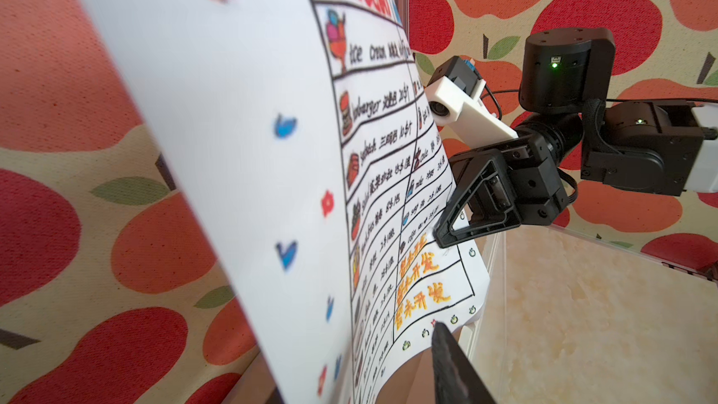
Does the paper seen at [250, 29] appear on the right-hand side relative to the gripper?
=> no
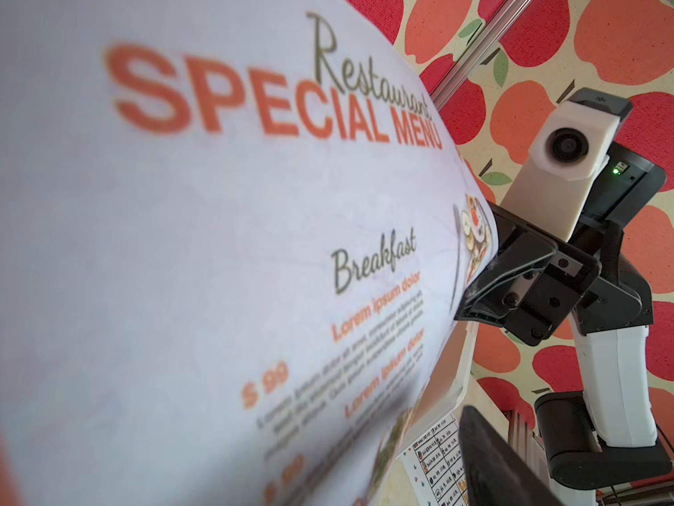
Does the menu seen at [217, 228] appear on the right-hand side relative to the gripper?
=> no
